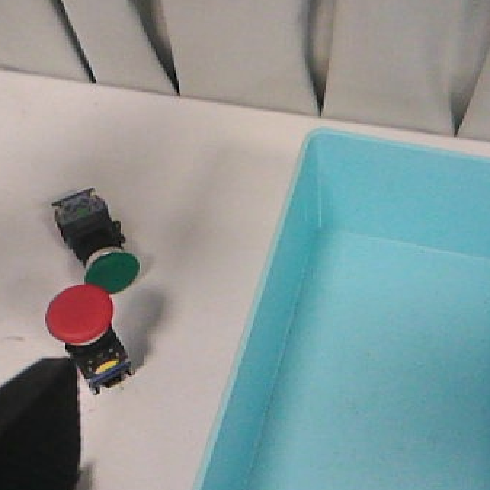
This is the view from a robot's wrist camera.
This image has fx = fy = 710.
### Give your best guess for how wide the red button near [79, 317] is.
Maybe 3.8 centimetres.

### From this vantage point, how far off is the box?
Approximately 52.4 centimetres.

### Camera distance of the red button near [79, 317]?
Somewhere near 41.9 centimetres.

